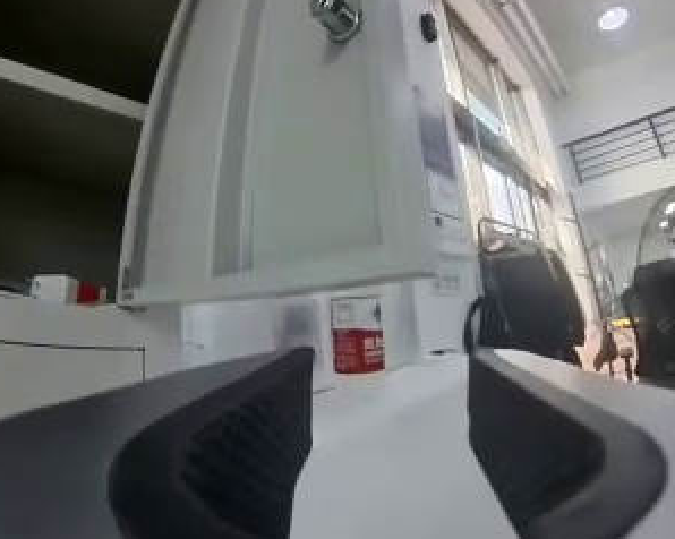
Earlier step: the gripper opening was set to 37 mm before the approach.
Q: Camera distance of the surface at <297, 229> (m)?
A: 0.158 m
Q: What distance separates the door at <315, 109> from the camera (m)?
A: 0.159 m
Q: Can you tell how far the surface at <248, 30> is from the camera (m)?
A: 0.203 m
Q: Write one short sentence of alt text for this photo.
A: A gripper's two dark fingers point toward a labelled container on a white surface, beneath an open cabinet door in a bright room.
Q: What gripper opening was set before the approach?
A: 37 mm
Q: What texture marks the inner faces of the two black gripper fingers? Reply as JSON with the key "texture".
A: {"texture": "ridged"}
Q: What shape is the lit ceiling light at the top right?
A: Round
